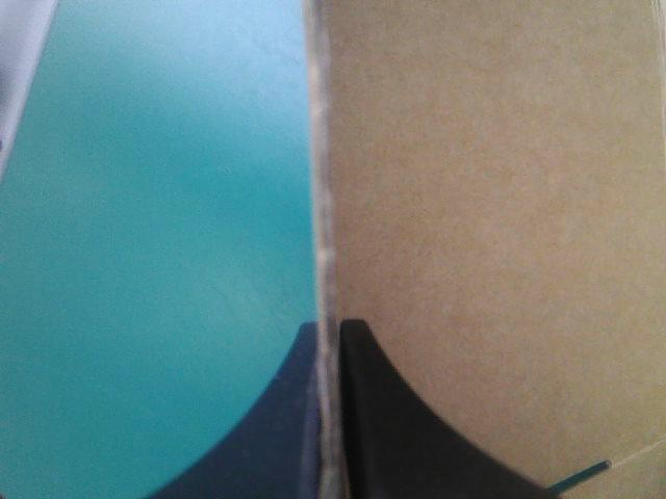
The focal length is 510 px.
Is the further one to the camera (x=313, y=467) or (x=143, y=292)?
(x=143, y=292)

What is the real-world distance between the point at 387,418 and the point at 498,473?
0.02 m

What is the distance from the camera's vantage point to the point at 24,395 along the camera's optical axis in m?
0.46

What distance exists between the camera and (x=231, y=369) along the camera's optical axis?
360 millimetres

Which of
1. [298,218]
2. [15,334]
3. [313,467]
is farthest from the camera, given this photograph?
[15,334]

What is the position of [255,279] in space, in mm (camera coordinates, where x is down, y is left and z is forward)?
(38, 50, 350)

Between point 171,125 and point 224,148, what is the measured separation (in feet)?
0.17

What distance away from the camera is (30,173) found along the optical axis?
1.470 ft

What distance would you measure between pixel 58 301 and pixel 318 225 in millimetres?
255

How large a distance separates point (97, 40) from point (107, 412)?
297 mm

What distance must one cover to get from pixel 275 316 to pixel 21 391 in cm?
28.0

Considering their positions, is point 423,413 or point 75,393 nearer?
point 423,413

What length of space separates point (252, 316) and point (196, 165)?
0.12 meters

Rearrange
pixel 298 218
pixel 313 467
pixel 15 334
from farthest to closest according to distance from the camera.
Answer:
1. pixel 15 334
2. pixel 298 218
3. pixel 313 467

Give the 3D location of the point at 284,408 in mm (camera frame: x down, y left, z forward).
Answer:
(29, 7, 81)

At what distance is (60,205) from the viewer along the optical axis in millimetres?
433

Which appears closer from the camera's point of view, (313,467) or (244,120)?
(313,467)

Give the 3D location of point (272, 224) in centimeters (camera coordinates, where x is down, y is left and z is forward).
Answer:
(0.0, 3.8, 34.4)

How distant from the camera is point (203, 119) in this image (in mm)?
368

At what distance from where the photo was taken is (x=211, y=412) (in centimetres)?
36.9

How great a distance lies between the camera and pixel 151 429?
15.55 inches

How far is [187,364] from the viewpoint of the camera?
1.239 feet

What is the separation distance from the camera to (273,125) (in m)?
0.34
